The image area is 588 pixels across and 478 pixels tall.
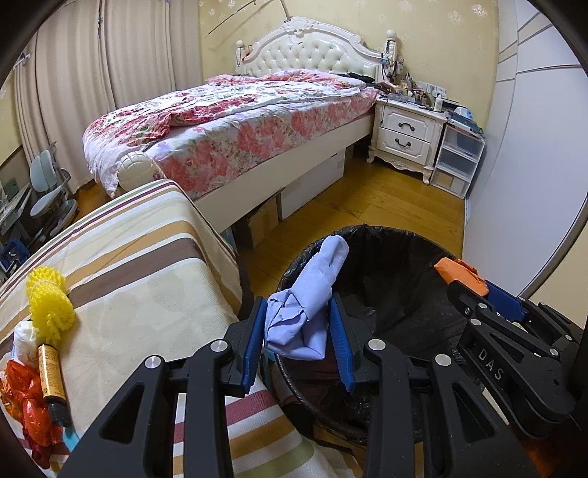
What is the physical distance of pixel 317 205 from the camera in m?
1.275

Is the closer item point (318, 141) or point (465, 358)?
point (465, 358)

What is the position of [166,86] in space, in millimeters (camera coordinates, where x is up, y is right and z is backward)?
(2004, -1622, -1913)

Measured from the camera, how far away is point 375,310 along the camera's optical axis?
338mm

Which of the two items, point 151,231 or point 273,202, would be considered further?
point 273,202

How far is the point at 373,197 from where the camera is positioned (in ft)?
4.402

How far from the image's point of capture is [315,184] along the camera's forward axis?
4.124 ft

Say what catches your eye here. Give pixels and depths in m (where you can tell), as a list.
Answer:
- red-orange wrapper [27, 404]
- striped cloth [139, 264]: 0.171 m
- white tissue [24, 339]
- floral cover [235, 121]: 0.601 m
- white nightstand [408, 136]: 1.347 m
- yellow foam net [49, 302]

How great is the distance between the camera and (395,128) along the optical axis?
136.5 cm

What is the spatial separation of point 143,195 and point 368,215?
3.762ft

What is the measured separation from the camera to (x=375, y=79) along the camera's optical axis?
4.761 feet

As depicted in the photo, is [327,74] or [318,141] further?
[327,74]

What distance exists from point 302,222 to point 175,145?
30.94 inches

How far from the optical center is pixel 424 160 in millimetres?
1378

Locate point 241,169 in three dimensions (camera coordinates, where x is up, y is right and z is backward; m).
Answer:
(0.261, -0.187, -0.713)

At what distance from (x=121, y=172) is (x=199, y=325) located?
1.448 feet

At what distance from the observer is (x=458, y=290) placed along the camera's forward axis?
0.446 ft
